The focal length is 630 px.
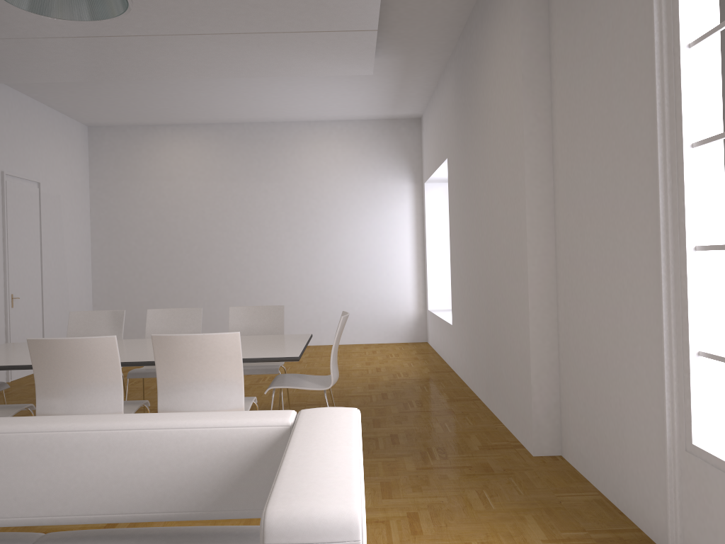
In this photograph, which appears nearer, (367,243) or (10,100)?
(10,100)

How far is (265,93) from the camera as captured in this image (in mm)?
8167

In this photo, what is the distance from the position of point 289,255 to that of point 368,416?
194 inches

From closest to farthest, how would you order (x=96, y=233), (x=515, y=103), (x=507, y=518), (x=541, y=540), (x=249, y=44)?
(x=541, y=540), (x=507, y=518), (x=515, y=103), (x=249, y=44), (x=96, y=233)

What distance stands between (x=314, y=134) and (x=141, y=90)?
281 cm

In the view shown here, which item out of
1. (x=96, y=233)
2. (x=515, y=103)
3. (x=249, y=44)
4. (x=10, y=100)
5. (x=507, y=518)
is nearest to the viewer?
(x=507, y=518)

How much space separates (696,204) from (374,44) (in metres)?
4.08

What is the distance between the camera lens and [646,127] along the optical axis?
9.04ft

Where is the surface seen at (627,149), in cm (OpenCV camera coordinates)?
(125, -51, 295)

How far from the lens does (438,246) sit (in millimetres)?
9584

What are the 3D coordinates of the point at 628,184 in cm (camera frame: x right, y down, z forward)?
(125, -35, 295)

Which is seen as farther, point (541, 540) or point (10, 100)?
point (10, 100)

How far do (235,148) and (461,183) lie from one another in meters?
4.64

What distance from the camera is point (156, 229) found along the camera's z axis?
9.75 meters

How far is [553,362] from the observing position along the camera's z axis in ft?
13.3

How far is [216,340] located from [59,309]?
6286 millimetres

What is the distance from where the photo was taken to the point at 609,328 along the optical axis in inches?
127

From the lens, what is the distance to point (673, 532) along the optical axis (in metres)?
2.57

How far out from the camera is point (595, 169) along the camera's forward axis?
3.34 meters

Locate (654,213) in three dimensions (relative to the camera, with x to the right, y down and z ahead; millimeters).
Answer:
(1259, -195, 2707)

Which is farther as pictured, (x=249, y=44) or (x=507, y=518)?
(x=249, y=44)

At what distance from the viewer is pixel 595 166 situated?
3349mm

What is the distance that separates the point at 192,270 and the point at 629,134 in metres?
7.89
